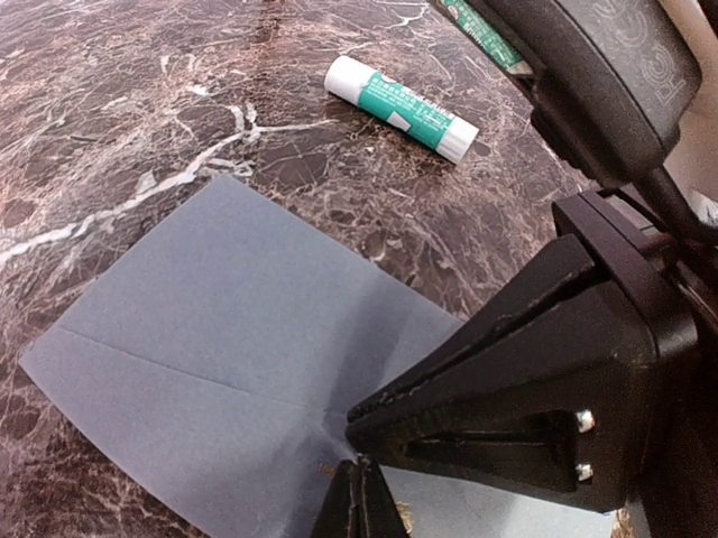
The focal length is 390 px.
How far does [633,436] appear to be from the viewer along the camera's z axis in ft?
0.19

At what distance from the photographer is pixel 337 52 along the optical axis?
247 mm

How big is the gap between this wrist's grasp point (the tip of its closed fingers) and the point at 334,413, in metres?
0.02

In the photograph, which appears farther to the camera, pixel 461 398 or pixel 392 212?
pixel 392 212

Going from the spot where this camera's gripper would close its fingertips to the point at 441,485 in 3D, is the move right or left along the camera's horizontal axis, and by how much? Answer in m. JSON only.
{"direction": "right", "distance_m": 0.026}

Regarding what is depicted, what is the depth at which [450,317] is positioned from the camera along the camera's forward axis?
5.64 inches

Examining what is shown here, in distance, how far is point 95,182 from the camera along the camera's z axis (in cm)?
13.5

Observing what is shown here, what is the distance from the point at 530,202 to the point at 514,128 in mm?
84

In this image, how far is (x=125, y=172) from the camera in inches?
5.57

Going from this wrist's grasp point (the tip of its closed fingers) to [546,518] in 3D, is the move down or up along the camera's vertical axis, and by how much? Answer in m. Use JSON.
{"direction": "down", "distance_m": 0.035}

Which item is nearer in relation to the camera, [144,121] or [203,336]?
[203,336]

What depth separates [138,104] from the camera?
0.17 m

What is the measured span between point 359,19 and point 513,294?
0.32m

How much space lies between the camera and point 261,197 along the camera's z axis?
0.495ft

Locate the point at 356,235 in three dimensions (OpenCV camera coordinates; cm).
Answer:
(0.3, -1.4, 15.5)

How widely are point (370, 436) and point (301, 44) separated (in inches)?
10.05

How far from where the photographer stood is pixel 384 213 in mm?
167

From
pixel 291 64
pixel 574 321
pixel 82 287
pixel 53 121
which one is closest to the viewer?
pixel 574 321

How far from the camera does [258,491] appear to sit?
3.67 inches

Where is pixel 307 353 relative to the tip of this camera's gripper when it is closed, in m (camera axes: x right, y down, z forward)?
(-0.016, -0.028, 0.028)

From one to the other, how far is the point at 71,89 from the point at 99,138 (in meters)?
0.06

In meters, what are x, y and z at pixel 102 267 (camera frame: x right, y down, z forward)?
(-0.087, -0.001, 0.117)

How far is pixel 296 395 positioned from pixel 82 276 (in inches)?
3.36

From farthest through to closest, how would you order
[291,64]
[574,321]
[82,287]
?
[291,64] → [82,287] → [574,321]

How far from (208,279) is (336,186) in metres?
0.07

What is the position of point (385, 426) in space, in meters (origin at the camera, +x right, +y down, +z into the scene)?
(0.009, 0.039, 0.091)
